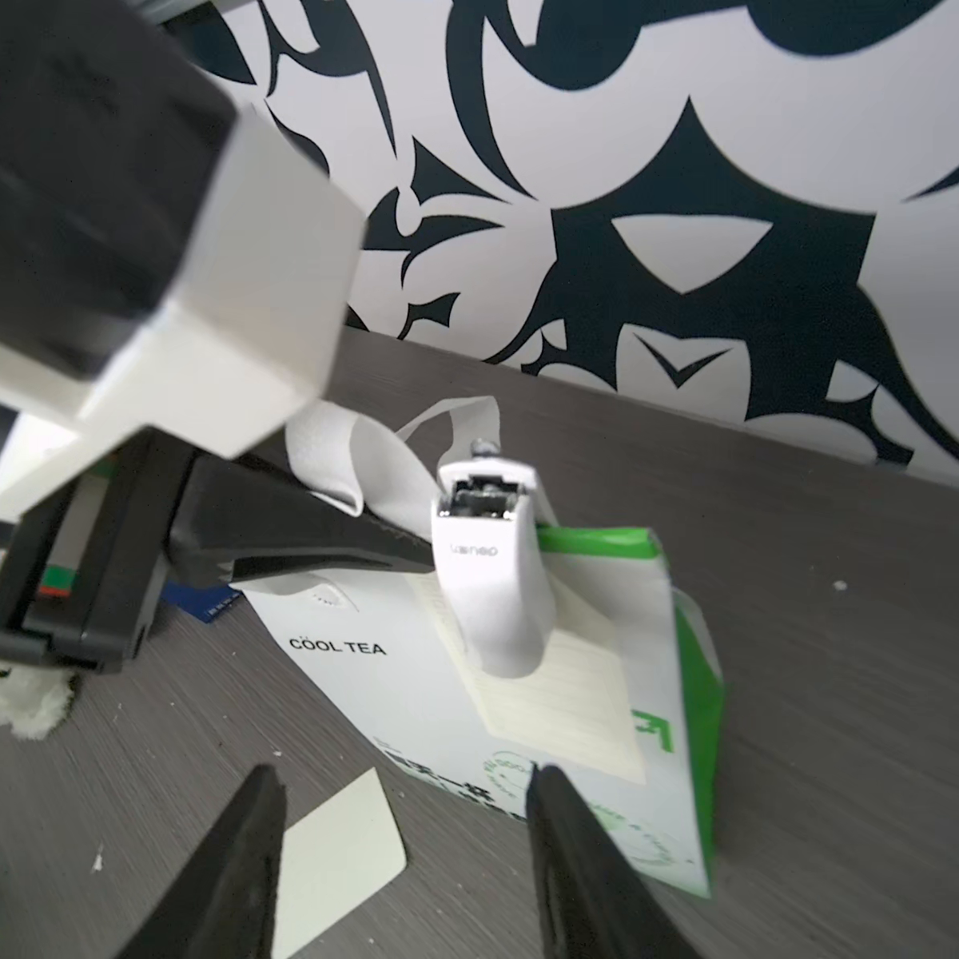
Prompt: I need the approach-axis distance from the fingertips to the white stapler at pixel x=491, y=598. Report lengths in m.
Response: I'd say 0.036 m.

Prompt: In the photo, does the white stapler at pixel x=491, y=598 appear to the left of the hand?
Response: No.

